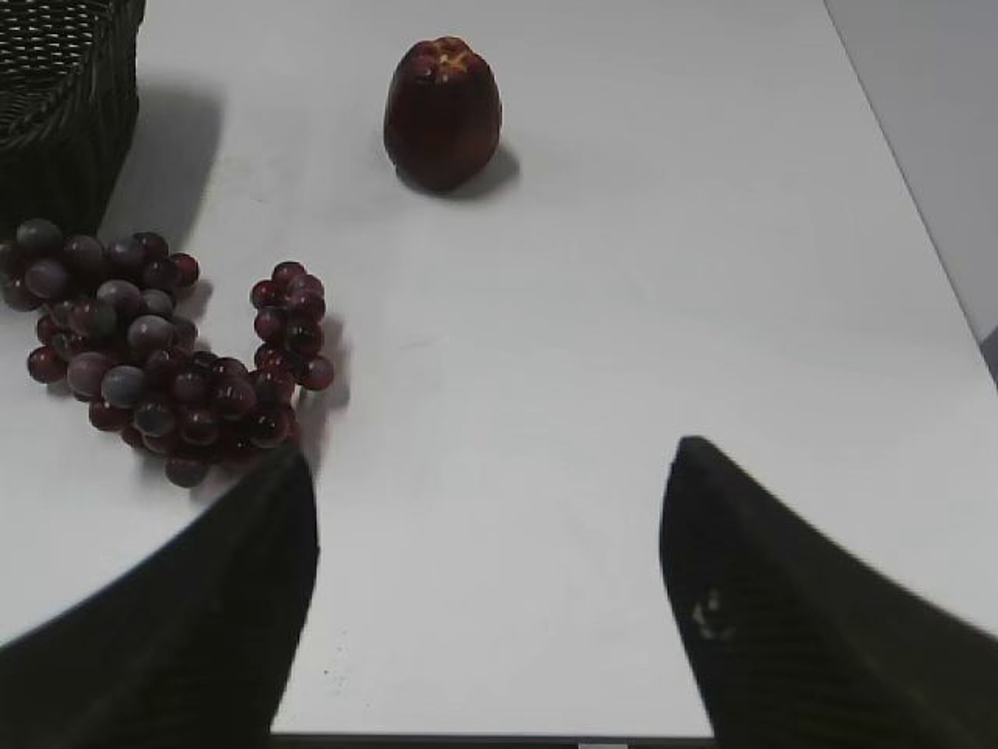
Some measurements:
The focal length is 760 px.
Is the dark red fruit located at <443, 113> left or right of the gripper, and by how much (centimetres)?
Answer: Left by 2.4cm.
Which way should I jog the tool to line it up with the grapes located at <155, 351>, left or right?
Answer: Left.
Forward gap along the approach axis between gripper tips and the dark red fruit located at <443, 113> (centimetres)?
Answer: About 38.8cm.
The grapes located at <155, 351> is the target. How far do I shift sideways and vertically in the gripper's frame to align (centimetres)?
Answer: Left by 15.7cm, down by 8.0cm.
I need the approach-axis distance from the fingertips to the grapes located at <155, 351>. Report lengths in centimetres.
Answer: About 23.6cm.
